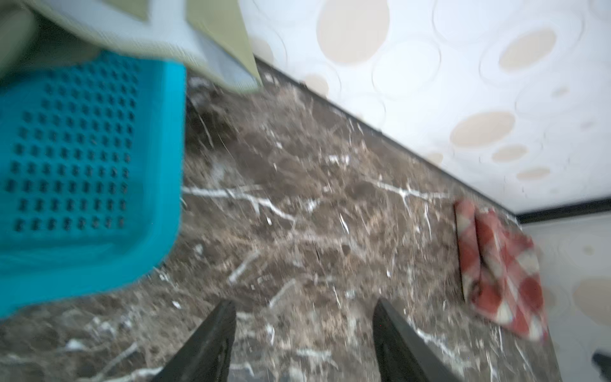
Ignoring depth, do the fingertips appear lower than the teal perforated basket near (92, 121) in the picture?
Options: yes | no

yes

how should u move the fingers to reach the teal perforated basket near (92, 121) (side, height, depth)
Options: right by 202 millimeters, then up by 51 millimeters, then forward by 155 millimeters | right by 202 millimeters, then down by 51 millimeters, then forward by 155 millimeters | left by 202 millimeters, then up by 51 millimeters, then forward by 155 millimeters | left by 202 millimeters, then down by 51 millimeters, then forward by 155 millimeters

left by 202 millimeters, then up by 51 millimeters, then forward by 155 millimeters

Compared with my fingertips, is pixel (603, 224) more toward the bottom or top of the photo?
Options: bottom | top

top

